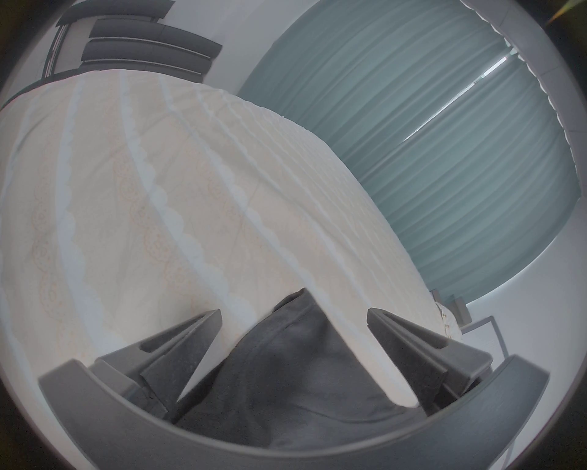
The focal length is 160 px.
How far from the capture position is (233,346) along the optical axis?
0.281 ft

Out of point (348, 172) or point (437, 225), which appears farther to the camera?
point (437, 225)

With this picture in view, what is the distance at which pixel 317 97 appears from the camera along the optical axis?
3.635ft

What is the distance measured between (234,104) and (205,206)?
0.353 metres

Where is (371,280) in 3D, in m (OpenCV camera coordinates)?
(0.148, 0.084, 0.272)

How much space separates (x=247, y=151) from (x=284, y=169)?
7.7 cm

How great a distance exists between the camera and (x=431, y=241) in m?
1.076

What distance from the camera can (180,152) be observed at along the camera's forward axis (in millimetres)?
139

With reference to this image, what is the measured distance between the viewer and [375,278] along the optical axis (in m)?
0.291

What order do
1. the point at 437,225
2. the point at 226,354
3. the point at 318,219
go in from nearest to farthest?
the point at 226,354 < the point at 318,219 < the point at 437,225

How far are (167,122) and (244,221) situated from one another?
0.566ft

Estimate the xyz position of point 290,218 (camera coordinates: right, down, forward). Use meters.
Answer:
(-0.002, -0.022, 0.204)

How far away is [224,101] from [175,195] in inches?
12.73

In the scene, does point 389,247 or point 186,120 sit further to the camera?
point 389,247

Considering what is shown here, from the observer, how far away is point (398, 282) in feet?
1.304

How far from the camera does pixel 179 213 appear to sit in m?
0.111

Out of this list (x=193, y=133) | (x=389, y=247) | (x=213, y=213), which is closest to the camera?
(x=213, y=213)

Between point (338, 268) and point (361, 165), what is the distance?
48.53 inches

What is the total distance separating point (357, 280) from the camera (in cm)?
23.6

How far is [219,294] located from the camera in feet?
0.331

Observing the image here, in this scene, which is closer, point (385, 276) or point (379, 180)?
point (385, 276)

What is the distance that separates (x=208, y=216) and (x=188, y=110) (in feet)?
0.685

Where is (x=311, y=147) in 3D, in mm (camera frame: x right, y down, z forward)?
(72, -337, 560)
